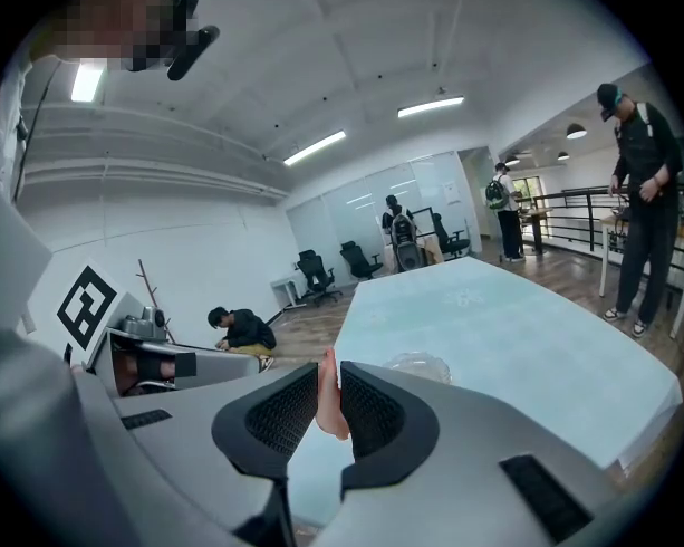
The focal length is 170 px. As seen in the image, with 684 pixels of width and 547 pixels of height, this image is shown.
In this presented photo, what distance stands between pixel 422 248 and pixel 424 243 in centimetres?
9.4

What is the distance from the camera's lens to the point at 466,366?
29.2 cm

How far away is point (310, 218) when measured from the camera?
4054 millimetres

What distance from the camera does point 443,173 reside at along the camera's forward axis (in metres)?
3.234

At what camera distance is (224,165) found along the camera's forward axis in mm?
2502

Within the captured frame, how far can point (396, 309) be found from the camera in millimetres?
667

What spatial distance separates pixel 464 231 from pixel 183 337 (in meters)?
5.491

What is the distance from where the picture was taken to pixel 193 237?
6.745ft

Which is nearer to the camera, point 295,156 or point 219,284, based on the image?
point 219,284

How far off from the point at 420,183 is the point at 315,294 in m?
3.490

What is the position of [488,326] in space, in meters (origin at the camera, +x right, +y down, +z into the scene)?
(0.403, 0.142, 0.371)

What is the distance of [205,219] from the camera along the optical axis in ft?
7.522

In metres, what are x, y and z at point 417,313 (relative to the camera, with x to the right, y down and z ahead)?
(0.280, 0.145, 0.585)

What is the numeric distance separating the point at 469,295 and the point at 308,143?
4270 mm

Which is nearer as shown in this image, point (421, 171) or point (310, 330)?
point (310, 330)

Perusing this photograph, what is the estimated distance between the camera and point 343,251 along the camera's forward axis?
3477 millimetres

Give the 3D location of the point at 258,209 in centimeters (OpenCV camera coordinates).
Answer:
(-188.4, -146.8, 345.1)

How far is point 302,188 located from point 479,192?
4544 mm

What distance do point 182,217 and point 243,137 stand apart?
195.9cm

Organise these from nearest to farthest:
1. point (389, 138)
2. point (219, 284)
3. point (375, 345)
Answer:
point (375, 345), point (219, 284), point (389, 138)

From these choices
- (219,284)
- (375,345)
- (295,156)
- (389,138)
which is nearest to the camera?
(375,345)

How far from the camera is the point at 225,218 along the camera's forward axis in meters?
2.669

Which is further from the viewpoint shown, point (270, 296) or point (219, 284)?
point (270, 296)
